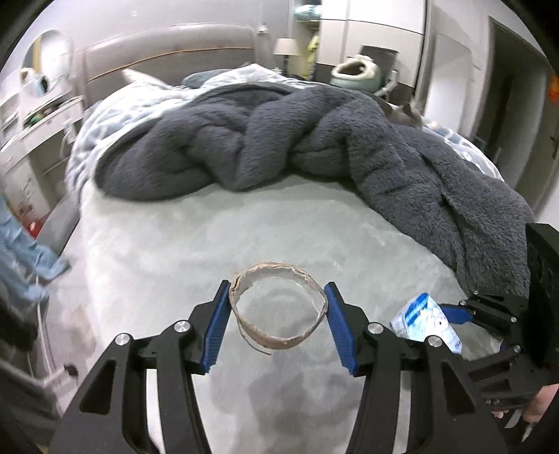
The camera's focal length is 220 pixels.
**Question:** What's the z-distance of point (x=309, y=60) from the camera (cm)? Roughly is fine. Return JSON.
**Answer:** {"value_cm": 188}

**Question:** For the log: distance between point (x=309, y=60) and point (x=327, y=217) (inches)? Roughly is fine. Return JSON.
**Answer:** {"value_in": 100}

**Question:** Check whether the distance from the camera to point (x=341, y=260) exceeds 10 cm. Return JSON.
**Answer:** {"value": true}

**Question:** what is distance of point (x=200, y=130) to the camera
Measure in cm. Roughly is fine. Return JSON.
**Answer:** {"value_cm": 27}

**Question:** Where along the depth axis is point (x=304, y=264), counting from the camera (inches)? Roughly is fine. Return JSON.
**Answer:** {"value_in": 9}

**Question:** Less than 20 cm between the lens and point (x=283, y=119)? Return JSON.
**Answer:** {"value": false}

